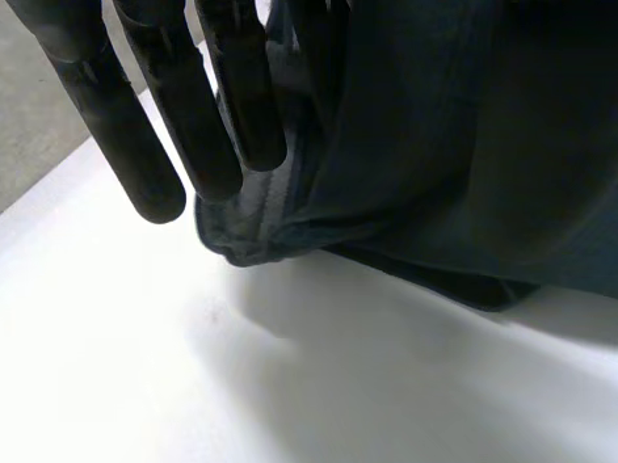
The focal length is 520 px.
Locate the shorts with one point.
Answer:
(442, 168)

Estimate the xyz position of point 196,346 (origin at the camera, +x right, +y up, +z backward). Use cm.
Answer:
(-5.4, -5.5, -24.6)

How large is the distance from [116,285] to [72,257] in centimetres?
9.4

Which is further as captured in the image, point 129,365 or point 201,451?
point 129,365

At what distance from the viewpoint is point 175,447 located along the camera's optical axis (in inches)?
8.24

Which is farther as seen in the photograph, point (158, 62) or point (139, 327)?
point (139, 327)

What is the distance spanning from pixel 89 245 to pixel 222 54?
30.7cm

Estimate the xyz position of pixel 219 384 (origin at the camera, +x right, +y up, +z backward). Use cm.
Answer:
(-3.9, -6.7, -22.2)

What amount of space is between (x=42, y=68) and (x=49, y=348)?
45.4 cm

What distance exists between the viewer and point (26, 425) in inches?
10.60

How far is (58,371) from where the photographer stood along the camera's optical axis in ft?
0.958

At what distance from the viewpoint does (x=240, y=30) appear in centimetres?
13.3

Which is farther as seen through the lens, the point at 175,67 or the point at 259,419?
the point at 259,419

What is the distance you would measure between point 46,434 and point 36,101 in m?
0.514

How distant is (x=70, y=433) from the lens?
9.71 inches

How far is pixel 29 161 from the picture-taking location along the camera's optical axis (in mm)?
655

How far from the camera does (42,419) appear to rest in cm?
26.7

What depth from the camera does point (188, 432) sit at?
8.36 inches
